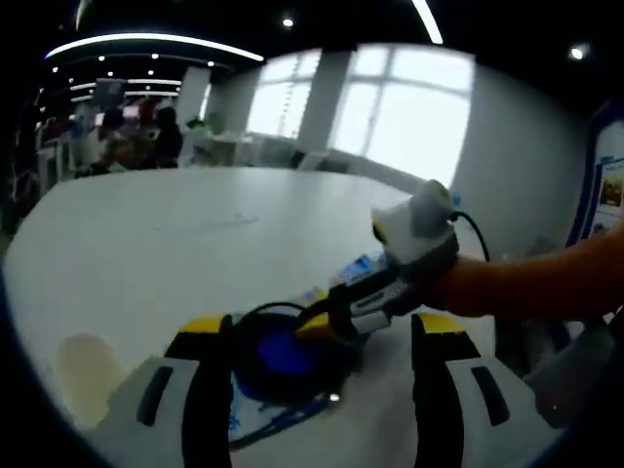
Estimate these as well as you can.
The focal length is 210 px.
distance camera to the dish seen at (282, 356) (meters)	0.17
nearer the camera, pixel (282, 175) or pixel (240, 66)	pixel (282, 175)
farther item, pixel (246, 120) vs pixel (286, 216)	pixel (246, 120)
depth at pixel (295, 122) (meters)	3.10
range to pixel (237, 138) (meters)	2.83
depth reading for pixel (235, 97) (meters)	4.08
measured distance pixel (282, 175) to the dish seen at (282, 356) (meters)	0.99
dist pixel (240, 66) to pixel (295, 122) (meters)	2.98
